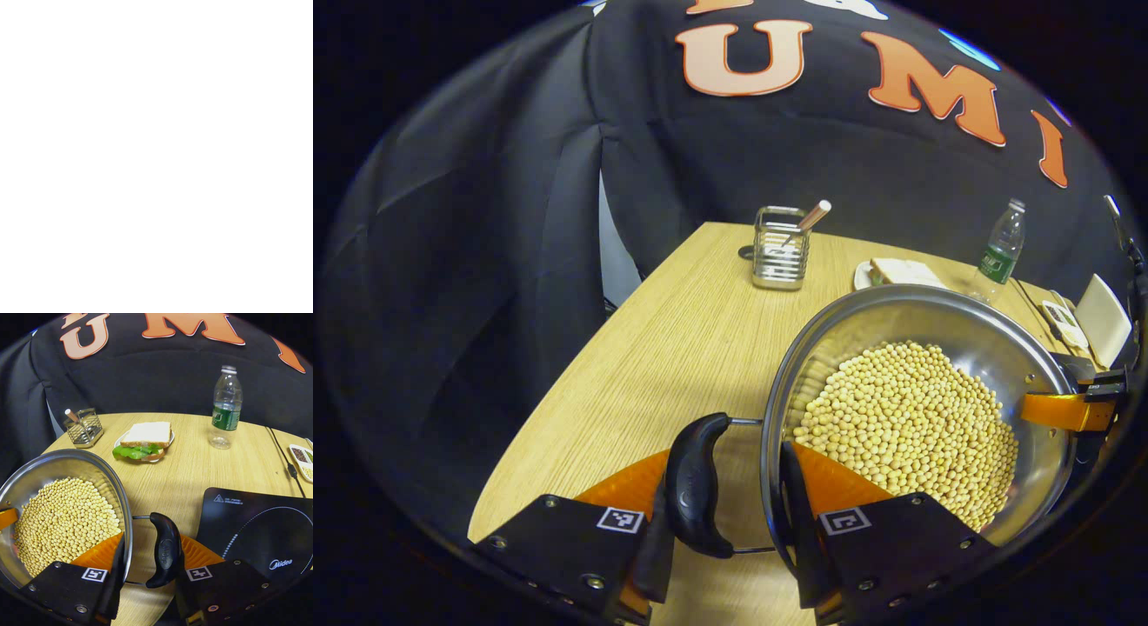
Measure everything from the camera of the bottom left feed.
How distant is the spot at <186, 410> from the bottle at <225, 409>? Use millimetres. It's about 304mm.
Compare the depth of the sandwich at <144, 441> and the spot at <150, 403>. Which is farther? The spot at <150, 403> is further away.
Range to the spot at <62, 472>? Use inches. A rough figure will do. 8in.
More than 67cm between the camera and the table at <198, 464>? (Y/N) N
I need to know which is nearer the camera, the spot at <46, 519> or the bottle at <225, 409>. The spot at <46, 519> is nearer.
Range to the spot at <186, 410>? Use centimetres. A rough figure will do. Close to 51cm.
